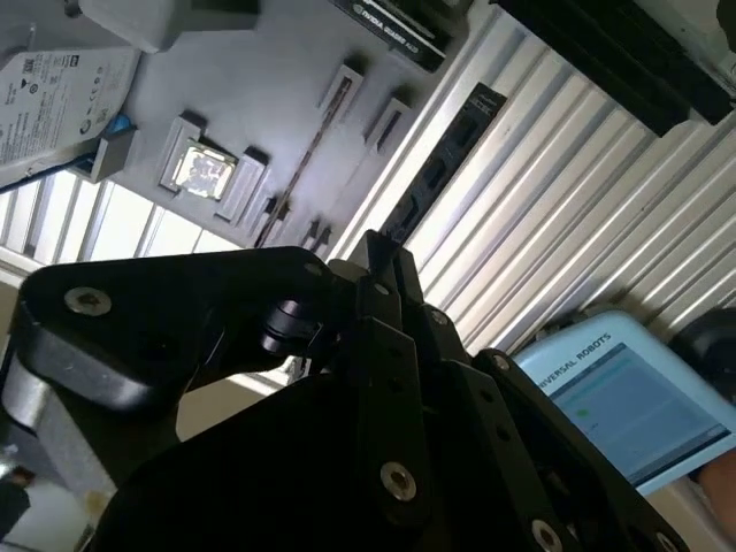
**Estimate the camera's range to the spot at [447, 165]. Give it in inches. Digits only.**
5.4

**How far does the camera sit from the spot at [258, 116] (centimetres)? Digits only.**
30.4

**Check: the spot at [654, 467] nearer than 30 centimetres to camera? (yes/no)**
no

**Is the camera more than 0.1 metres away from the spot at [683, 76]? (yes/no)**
yes

